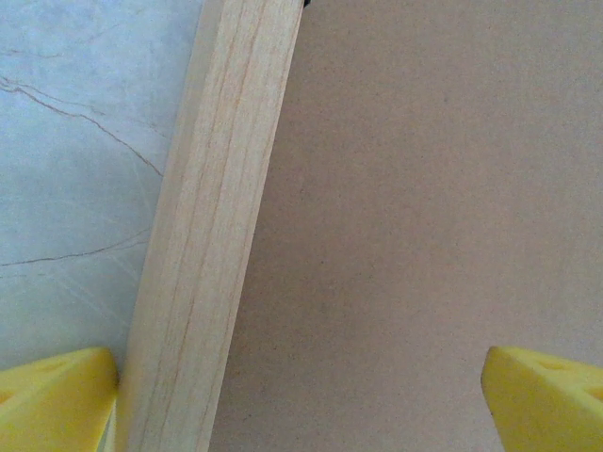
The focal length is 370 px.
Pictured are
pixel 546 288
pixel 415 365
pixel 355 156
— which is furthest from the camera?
pixel 546 288

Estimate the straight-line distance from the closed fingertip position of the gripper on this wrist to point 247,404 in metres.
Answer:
0.033

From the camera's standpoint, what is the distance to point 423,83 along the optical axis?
0.137 meters

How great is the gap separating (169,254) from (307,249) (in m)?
0.051

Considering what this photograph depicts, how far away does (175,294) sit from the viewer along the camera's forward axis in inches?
3.11

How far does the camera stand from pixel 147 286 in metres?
0.087

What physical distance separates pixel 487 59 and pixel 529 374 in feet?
0.428

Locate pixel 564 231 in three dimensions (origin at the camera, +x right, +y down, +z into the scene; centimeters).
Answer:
(14.1, 0.2, 19.3)

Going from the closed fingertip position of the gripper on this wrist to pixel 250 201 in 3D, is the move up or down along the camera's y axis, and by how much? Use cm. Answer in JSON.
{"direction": "up", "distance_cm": 4.1}

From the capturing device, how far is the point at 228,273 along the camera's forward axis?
83 mm

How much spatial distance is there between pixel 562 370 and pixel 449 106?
10.4cm

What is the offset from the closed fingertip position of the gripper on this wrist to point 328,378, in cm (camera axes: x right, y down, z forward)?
(1.0, 1.7, 3.5)

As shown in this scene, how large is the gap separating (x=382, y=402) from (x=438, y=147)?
10.1 cm

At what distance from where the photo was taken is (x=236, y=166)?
3.25 inches

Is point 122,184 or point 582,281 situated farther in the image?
point 582,281

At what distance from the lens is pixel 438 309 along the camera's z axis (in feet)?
0.499

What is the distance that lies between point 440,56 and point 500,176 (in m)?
0.061

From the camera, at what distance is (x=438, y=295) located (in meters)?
0.151

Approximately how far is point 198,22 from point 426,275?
0.387ft

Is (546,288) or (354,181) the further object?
(546,288)

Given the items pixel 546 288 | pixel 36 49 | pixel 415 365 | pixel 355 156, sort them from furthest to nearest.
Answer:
1. pixel 546 288
2. pixel 415 365
3. pixel 355 156
4. pixel 36 49

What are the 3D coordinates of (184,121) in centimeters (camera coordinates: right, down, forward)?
(-2.6, -2.5, 8.7)

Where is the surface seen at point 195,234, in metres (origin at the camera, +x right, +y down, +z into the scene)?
(-0.022, 0.001, 0.080)

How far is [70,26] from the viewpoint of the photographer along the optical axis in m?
0.084

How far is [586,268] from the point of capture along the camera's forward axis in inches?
8.14

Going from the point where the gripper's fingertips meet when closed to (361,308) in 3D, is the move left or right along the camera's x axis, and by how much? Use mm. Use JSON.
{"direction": "right", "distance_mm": 22}
